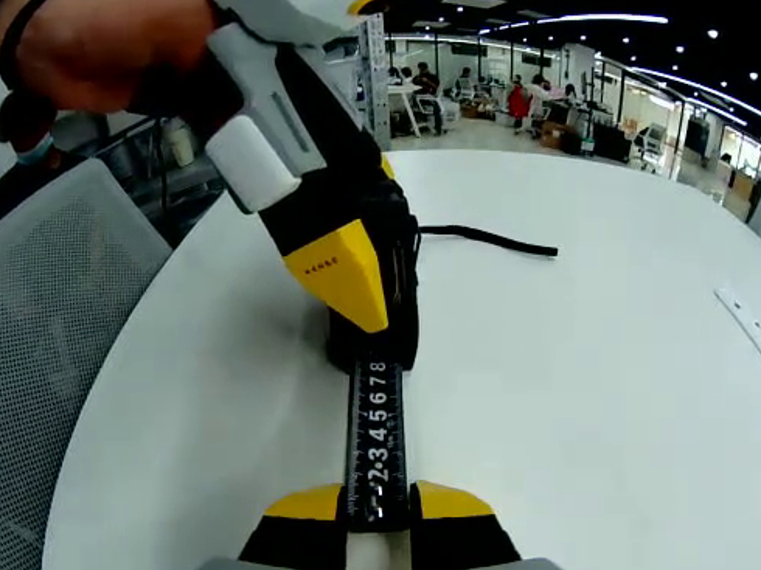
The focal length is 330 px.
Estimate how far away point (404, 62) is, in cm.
414.0
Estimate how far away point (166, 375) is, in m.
0.181
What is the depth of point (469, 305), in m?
0.212
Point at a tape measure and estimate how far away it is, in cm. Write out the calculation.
Location: (375, 430)
Opposite edges: (348, 444), (404, 444)
Apparent span = 404 - 348 = 56 px
Actual span ~ 2.3 cm
Distance = focal length * actual span / apparent span = 330 * 2.3 / 56 = 13.6 cm
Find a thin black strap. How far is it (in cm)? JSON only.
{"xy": [462, 232], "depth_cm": 27.6}
